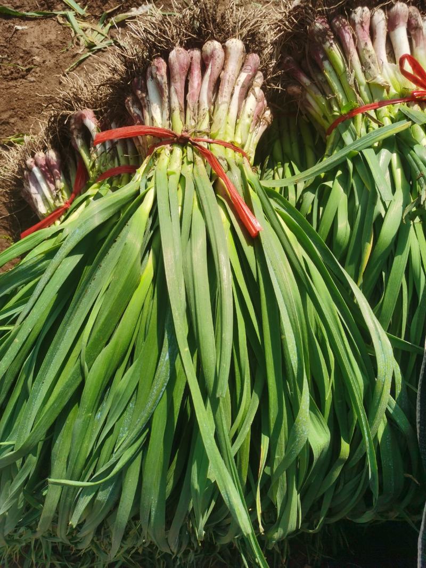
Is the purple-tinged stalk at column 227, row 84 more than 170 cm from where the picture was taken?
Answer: no
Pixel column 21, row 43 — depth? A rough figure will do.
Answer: 122 cm
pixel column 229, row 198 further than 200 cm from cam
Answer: no
